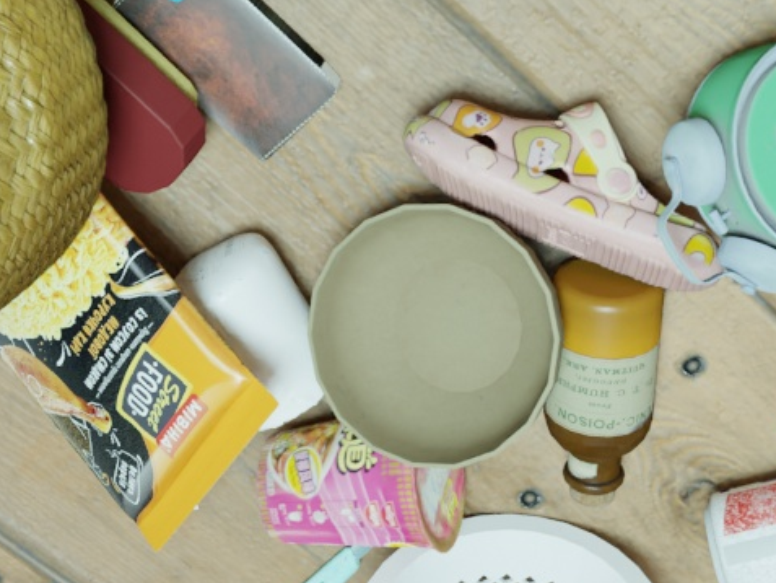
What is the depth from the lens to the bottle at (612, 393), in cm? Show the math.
Edge pixels: (607, 269), (595, 496)
Real span across the line of sight ≈ 13.9 cm
Span in pixels = sqrt((607 - 595)^2 + (496 - 269)^2) = 227 px
Focal length ≈ 1490 px
Depth = focal length * real span / span in pixels = 1490 * 13.9 / 227 = 91.2 cm
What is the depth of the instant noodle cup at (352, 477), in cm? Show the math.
Edge pixels: (261, 476), (465, 486)
Real span across the line of sight ≈ 12.8 cm
Span in pixels = sqrt((465 - 261)^2 + (486 - 476)^2) = 204 px
Depth = focal length * real span / span in pixels = 1490 * 12.8 / 204 = 93.5 cm
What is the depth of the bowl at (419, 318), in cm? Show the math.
Edge pixels: (433, 203), (433, 465)
Real span across the line of sight ≈ 15.3 cm
Span in pixels = 465 - 203 = 262 px
Depth = focal length * real span / span in pixels = 1490 * 15.3 / 262 = 87.0 cm
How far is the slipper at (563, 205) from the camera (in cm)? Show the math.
Edge pixels: (419, 115), (723, 274)
Real span across the line of sight ≈ 19.6 cm
Span in pixels = sqrt((723 - 419)^2 + (274 - 115)^2) = 343 px
Depth = focal length * real span / span in pixels = 1490 * 19.6 / 343 = 85.1 cm
